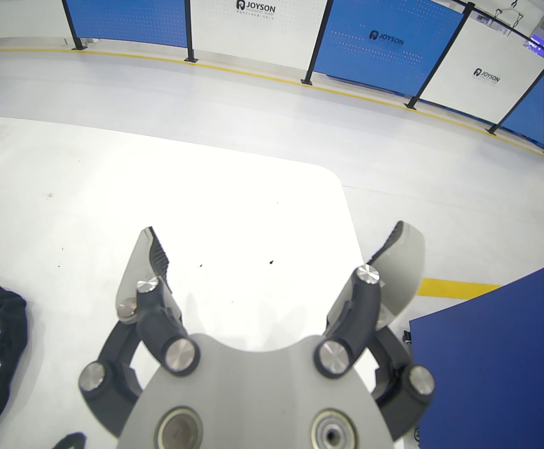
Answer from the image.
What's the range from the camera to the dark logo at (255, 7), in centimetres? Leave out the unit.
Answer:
187.7
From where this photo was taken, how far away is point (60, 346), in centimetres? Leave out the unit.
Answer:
18.4
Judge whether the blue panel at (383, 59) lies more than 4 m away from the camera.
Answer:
No.
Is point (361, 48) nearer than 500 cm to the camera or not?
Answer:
Yes.
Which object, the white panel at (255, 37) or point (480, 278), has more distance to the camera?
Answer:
white panel at (255, 37)
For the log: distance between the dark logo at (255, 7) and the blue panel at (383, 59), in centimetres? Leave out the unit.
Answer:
149.2
